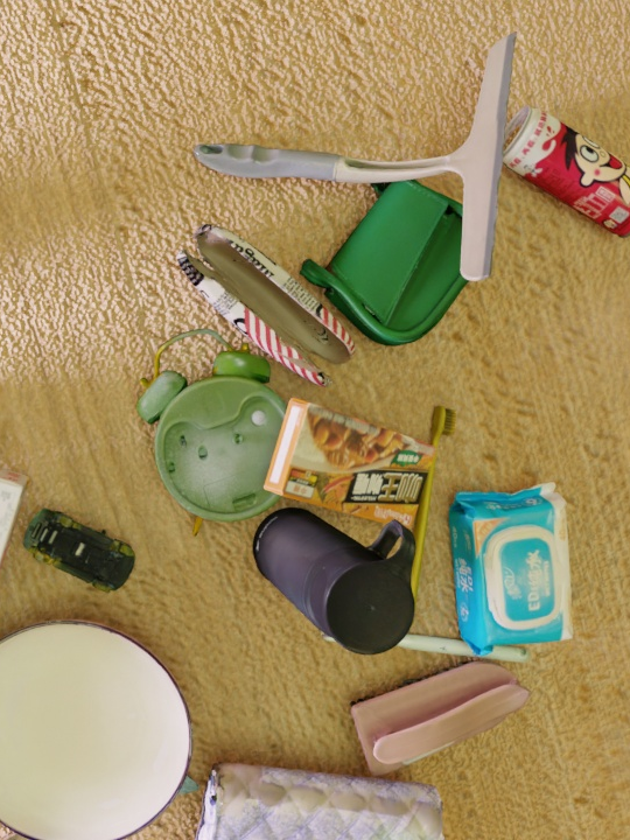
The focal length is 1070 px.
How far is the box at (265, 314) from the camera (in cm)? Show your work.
Edges: (195, 232), (348, 360)
Physical size: about 16.1 cm
Size in pixels = sqrt((348 - 195)^2 + (360 - 232)^2) = 199 px
Depth = focal length * physical size / size in pixels = 1070 * 16.1 / 199 = 86.6 cm
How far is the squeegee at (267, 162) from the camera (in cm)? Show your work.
Edges: (194, 154), (515, 41)
Physical size: about 27.0 cm
Size in pixels = sqrt((515 - 194)^2 + (154 - 41)^2) = 340 px
Depth = focal length * physical size / size in pixels = 1070 * 27.0 / 340 = 85.0 cm
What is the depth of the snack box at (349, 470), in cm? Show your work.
Edges: (276, 442), (423, 490)
Physical size: about 12.5 cm
Size in pixels = sqrt((423 - 276)^2 + (490 - 442)^2) = 155 px
Depth = focal length * physical size / size in pixels = 1070 * 12.5 / 155 = 86.3 cm
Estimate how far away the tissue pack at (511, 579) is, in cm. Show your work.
Edges: (488, 492), (488, 654)
Physical size: about 13.7 cm
Size in pixels = 654 - 492 = 162 px
Depth = focal length * physical size / size in pixels = 1070 * 13.7 / 162 = 90.5 cm
